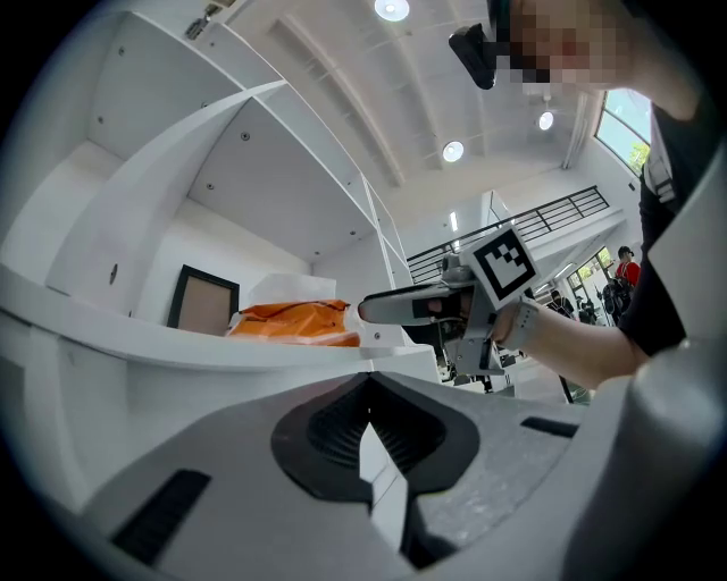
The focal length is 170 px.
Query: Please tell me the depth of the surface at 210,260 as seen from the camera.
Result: 0.26 m
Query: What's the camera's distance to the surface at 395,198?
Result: 5.37 m
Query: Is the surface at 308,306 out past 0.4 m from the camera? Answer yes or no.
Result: no
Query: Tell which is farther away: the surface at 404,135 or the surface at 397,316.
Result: the surface at 404,135
